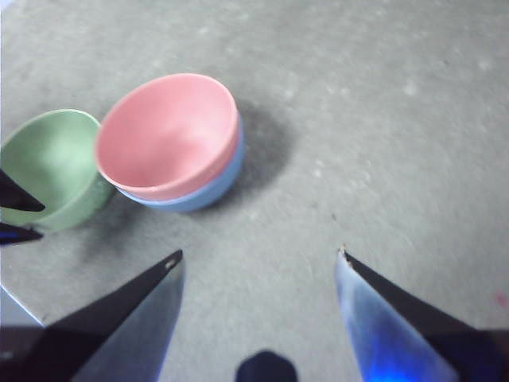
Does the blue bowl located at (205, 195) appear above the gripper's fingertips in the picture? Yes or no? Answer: yes
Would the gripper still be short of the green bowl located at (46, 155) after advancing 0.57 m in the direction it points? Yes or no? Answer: no
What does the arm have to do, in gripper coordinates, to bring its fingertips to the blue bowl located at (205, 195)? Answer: left 0.050 m, down 0.051 m and forward 0.188 m
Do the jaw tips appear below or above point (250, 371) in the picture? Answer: above
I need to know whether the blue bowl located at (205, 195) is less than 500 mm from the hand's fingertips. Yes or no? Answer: yes
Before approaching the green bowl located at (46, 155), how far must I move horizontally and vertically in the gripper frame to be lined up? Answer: left 0.268 m and down 0.051 m
